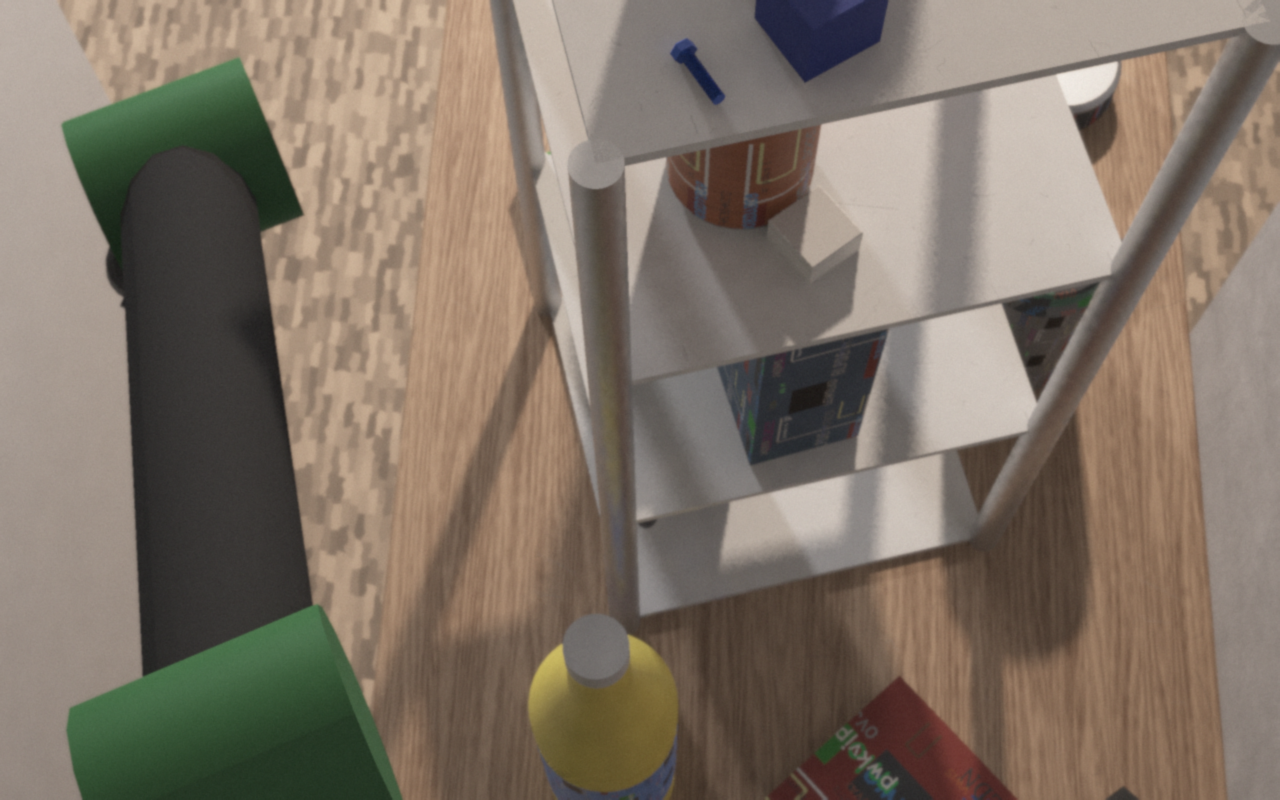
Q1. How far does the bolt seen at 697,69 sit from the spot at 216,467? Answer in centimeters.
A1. 21.3

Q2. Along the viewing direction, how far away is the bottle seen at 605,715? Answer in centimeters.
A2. 82.8

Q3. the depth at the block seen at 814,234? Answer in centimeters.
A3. 74.9

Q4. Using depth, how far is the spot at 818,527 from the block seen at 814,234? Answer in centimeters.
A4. 38.8

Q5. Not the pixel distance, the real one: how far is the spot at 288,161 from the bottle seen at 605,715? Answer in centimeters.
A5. 143.2

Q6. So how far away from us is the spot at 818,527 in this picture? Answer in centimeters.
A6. 110.5

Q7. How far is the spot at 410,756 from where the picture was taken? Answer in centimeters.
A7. 105.7

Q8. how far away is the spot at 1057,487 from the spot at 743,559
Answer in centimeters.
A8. 21.0

